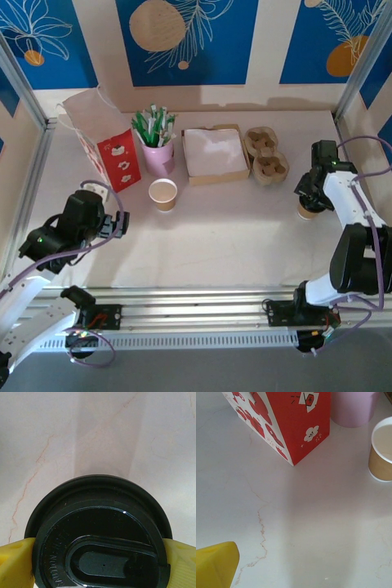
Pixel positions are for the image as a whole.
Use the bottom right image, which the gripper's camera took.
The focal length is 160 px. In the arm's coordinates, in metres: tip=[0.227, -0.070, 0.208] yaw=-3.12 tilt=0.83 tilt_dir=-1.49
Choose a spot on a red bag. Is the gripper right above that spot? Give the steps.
Red bag: at (291, 420)
Spot straight below the gripper: (326, 553)
Error right in the image ≈ -0.042 m
Error up in the image ≈ 0.180 m
Image right, in the arm's axes = (cos(yaw), sin(yaw)) = (cos(-3.12), sin(-3.12)) = (-1.000, -0.022)
Image up, in the arm's axes = (-sin(yaw), cos(yaw)) = (0.022, -1.000)
Move = error right × image right + error up × image up = -0.042 × (-1.000, -0.022) + 0.180 × (0.022, -1.000) = (0.046, -0.179) m
New position = tip + move = (0.227, -0.070) + (0.046, -0.179) = (0.273, -0.249) m
Distance to move = √(0.046² + (-0.179)²) = 0.185 m
Lined up (within 0.02 m)? 0.185 ≥ 0.02, so no
